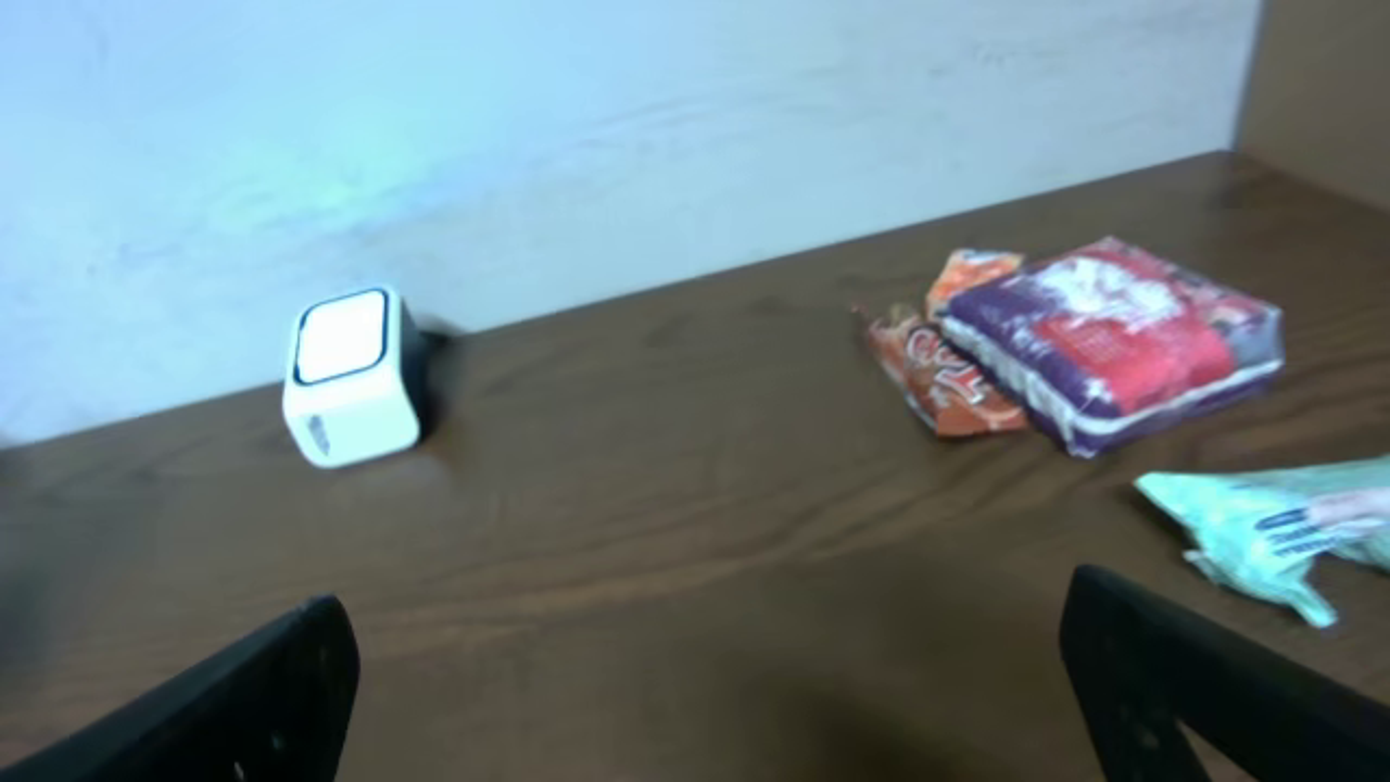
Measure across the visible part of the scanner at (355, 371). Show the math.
Physical span ≈ 13.2 cm
Edge pixels: (355, 294), (355, 463)
Span in the image = 463 - 294 = 169 px
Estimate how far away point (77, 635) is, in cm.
44.1
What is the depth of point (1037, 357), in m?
0.393
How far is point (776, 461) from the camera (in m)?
0.438
